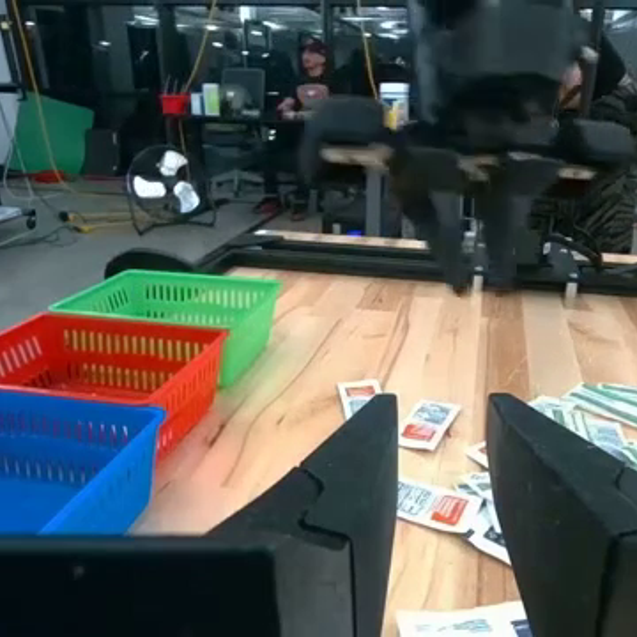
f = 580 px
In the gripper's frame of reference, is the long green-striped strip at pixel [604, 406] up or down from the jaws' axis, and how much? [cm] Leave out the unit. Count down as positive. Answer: 15.1
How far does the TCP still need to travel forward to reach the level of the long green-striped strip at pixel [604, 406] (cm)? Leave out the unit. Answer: 29.0
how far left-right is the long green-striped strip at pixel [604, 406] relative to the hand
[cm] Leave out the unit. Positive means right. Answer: 14.9
